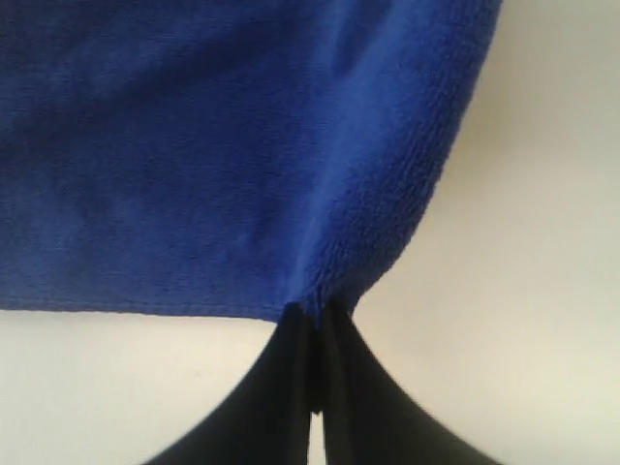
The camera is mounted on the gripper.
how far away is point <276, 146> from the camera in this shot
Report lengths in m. 0.173
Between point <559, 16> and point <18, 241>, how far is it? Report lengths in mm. 216
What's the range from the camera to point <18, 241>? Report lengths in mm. 174
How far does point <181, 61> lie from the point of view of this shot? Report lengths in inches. 6.6
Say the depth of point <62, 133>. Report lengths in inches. 6.8
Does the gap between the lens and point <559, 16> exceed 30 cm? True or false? false
